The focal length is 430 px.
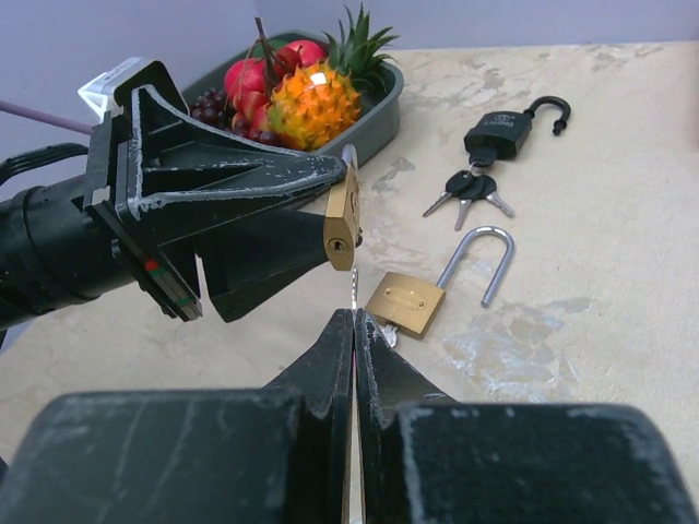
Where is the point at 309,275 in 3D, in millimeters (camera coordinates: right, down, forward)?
(-48, 7, 430)

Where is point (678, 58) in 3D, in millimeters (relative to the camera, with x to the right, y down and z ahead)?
(345, -226, 457)

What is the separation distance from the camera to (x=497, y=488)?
0.029m

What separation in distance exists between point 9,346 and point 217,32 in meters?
0.544

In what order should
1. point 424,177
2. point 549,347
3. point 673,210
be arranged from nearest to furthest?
point 549,347 < point 673,210 < point 424,177

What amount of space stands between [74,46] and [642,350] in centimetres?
69.0

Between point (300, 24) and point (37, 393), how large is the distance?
2.132ft

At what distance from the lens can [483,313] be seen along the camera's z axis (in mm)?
348

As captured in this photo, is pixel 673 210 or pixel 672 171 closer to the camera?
pixel 673 210

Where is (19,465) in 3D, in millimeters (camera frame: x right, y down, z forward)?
(-24, 14, 31)

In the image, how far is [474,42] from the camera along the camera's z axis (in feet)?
1.938

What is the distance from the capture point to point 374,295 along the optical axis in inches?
14.73

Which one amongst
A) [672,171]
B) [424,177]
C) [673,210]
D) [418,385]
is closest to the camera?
[418,385]

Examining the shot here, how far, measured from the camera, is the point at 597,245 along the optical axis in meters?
0.352

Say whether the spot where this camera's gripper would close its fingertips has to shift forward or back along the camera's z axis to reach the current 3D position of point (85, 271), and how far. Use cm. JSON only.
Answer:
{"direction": "forward", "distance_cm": 4.2}

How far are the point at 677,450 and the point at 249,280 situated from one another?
0.882 ft

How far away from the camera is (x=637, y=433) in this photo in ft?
0.104

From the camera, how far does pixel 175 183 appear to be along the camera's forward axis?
177mm

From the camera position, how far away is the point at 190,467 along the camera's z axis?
30mm

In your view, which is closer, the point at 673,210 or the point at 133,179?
the point at 133,179

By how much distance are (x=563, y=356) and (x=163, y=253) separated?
10.72 inches

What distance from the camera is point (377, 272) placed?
407mm

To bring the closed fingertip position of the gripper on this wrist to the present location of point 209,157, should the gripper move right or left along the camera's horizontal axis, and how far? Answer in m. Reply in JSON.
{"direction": "left", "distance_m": 0.066}

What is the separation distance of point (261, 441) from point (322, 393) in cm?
4.7

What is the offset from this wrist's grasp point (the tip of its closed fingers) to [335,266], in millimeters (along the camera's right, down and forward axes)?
(-9, -19, 43)

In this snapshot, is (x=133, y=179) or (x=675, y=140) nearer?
(x=133, y=179)

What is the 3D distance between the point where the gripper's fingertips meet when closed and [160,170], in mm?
99
